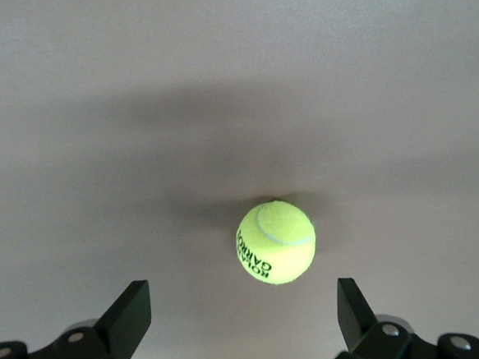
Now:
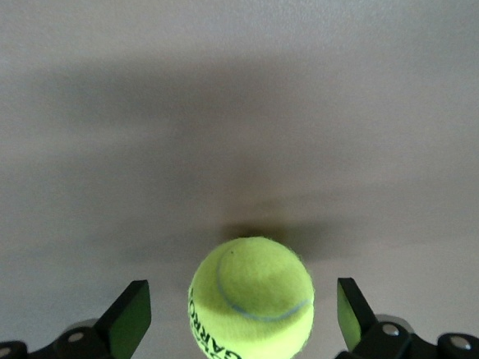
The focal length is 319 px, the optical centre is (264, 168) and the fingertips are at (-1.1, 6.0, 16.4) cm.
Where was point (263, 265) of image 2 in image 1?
[285, 215]
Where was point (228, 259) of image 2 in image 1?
[263, 211]
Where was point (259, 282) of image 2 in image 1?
[282, 224]
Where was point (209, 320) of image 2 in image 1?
[252, 244]
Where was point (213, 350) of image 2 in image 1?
[254, 263]
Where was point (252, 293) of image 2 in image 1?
[279, 229]
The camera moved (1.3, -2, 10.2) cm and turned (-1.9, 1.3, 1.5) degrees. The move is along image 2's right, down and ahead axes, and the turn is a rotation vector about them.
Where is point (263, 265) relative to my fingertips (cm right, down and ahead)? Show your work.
Match in image 1: (285, 215)
Lens distortion: small
Corrected for the turn = (285, 215) rotated by (1.9, -1.3, -1.5) degrees = (279, 204)
Parallax in y = 204 - 265 = -61 px
Pixels from centre = 204 - 168 = 36 px
Depth = (focal length * move down - pixels from centre * move ahead) / parallax = (319 * (-2) - 36 * 10.2) / (-61) = (-638 - 367.2) / (-61) = -1005.2 / (-61) = 16.5 cm
Right of the camera = (x - centre x) * depth / focal length = (263 - 264) * 16.5 / 319 = -0.1 cm
Down from the camera = (y - centre y) * depth / focal length = (265 - 168) * 16.5 / 319 = 5.0 cm
From the fingertips = (right, down, depth) - fingertips = (-0.1, 5.0, 16.5) - (-1.1, 6.0, 16.4) = (1.0, -1.0, 0.1) cm
Between the fingers? yes
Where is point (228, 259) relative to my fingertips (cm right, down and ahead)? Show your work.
Match in image 1: (263, 211)
Lens distortion: small
Corrected for the turn = (263, 211) rotated by (1.9, -1.3, -1.5) degrees = (257, 200)
Parallax in y = 200 - 259 = -59 px
Pixels from centre = 200 - 168 = 32 px
Depth = (focal length * move down - pixels from centre * move ahead) / parallax = (319 * (-2) - 32 * 10.2) / (-59) = (-638 - 326.4) / (-59) = -964.4 / (-59) = 16.3 cm
Right of the camera = (x - centre x) * depth / focal length = (228 - 264) * 16.3 / 319 = -1.8 cm
Down from the camera = (y - centre y) * depth / focal length = (259 - 168) * 16.3 / 319 = 4.6 cm
From the fingertips = (right, down, depth) - fingertips = (-1.8, 4.6, 16.3) - (-1.1, 6.0, 16.4) = (-0.7, -1.4, -0.1) cm
Between the fingers? maybe
